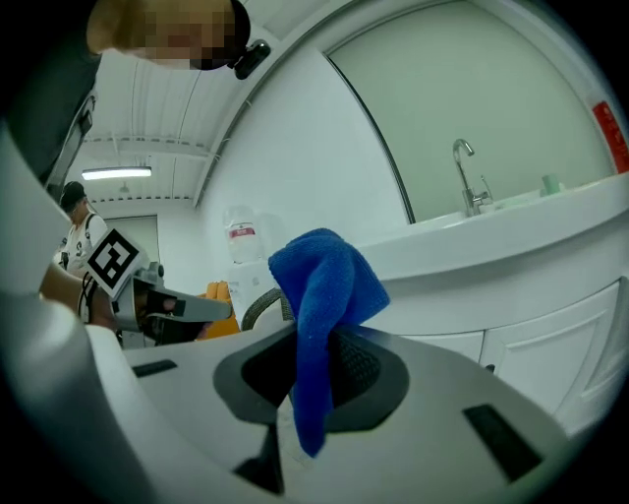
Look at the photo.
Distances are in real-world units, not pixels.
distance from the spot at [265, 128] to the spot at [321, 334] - 1737 mm
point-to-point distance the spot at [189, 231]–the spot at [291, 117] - 3544 mm
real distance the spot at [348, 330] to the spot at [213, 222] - 3015 mm
